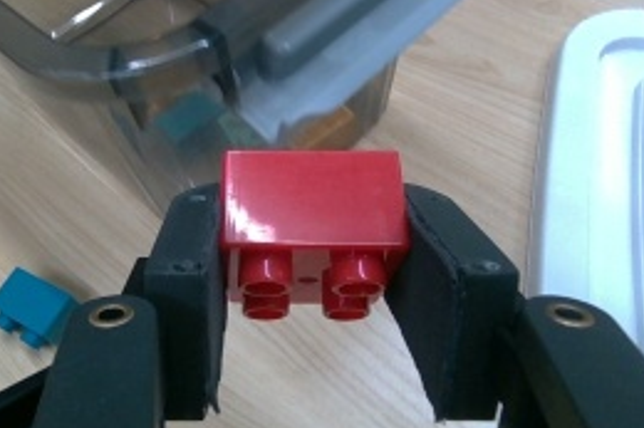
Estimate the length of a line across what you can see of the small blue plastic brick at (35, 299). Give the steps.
Real span ≈ 2.0 cm
Edge pixels: (19, 329), (44, 283)
Span in pixels = √((44 - 19)² + (329 - 283)²) = 52 px
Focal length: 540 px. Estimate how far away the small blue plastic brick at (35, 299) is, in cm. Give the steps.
Distance = focal length × real span / span in pixels = 540 × 2.0 / 52 = 20.8 cm
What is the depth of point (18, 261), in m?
0.249
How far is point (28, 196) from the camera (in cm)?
26.9
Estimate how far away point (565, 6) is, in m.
0.291
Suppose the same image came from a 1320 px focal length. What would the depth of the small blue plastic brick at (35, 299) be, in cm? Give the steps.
Distance = focal length × real span / span in pixels = 1320 × 2.0 / 52 = 50.8 cm
